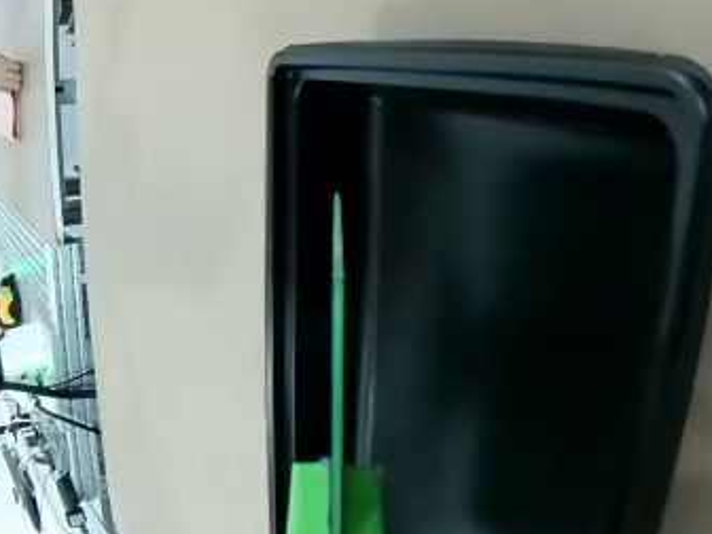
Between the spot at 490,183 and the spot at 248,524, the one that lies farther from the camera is the spot at 248,524.
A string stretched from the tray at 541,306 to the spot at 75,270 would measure 141.8 centimeters.
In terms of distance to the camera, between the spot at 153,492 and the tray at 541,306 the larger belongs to the spot at 153,492.
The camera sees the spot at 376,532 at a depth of 12.7 centimeters.
